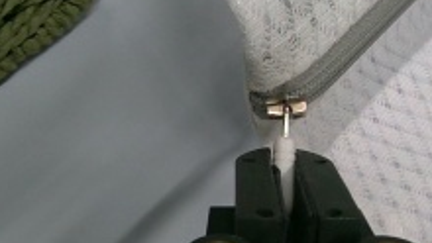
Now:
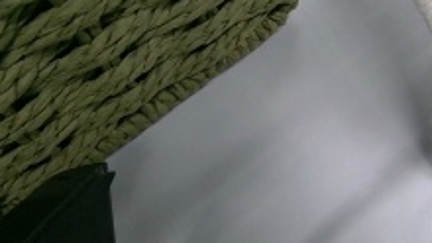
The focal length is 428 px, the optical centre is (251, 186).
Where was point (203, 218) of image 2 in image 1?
[13, 226]
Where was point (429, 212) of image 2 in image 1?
hidden
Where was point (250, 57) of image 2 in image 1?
[58, 46]
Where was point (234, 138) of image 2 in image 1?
[45, 135]
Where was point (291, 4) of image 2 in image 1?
out of view
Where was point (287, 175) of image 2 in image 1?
[107, 170]
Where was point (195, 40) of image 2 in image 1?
out of view
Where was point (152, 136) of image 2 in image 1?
out of view
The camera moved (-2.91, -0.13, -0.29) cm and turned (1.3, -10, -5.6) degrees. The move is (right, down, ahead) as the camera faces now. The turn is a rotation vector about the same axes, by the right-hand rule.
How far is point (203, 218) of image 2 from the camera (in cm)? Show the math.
Match in image 1: (13, 226)
Lens distortion: small
Corrected for the turn = (13, 226) rotated by (-1.3, 10, 5.6) degrees = (100, 214)
Parallax in x = 100 - 203 = -103 px
Pixels from centre = 100 - 251 = -151 px
Depth = (focal length * move right - pixels from centre * move ahead) / parallax = (428 * (-2.91) - (-151) * (-0.29)) / (-103) = (-1245.48 - 43.79) / (-103) = -1289.27 / (-103) = 12.5 cm
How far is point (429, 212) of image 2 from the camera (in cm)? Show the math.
Match in image 1: hidden, so can't triangulate
Estimated depth ≈ 12.5 cm
